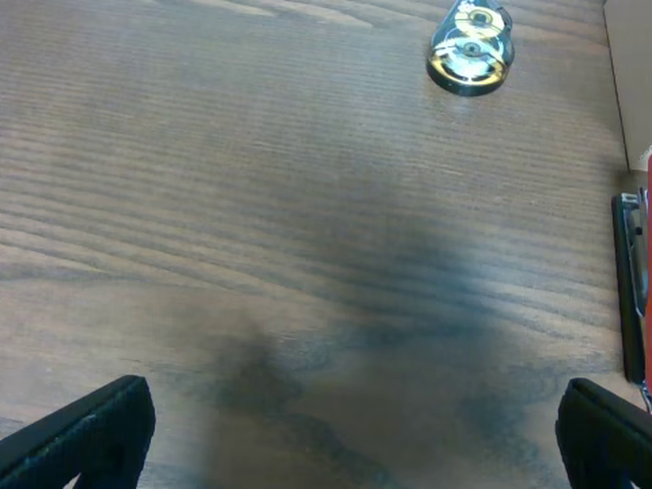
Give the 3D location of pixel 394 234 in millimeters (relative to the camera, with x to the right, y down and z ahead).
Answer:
(32, -5, 201)

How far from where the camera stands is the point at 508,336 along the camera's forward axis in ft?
0.581

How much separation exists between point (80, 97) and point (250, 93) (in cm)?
9.2

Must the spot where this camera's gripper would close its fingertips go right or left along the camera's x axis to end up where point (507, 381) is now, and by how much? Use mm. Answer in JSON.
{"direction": "right", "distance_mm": 67}

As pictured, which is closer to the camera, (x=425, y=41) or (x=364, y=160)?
(x=364, y=160)

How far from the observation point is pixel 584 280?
0.187m

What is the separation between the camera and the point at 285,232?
0.203 metres

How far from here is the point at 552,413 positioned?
163 mm

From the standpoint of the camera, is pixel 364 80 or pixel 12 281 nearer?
pixel 12 281

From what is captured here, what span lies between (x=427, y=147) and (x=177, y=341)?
0.149 metres

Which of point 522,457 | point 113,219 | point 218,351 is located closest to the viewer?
point 522,457

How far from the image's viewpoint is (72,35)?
271mm

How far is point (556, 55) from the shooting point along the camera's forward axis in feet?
0.828

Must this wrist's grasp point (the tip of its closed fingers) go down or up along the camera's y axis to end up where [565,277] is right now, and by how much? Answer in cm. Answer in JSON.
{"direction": "up", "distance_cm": 1.9}

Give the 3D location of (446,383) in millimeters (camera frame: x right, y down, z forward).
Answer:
(47, 54, 170)

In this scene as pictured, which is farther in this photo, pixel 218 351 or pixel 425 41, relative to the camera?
pixel 425 41

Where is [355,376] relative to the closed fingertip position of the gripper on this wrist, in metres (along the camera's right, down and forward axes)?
(0.007, 0.018, 0.078)

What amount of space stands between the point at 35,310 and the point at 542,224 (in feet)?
0.742

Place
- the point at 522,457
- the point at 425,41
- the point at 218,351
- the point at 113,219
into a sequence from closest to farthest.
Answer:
the point at 522,457 → the point at 218,351 → the point at 113,219 → the point at 425,41

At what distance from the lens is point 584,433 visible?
0.082 metres

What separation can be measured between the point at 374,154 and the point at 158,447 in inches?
6.24

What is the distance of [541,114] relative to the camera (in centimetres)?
23.2

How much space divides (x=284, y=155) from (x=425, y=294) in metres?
0.099

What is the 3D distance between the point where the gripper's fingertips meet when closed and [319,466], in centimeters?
7.9

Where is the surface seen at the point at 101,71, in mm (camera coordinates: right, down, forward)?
(-127, -98, 256)

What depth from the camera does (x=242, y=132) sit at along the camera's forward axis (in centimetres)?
23.2

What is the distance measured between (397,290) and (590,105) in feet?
0.515
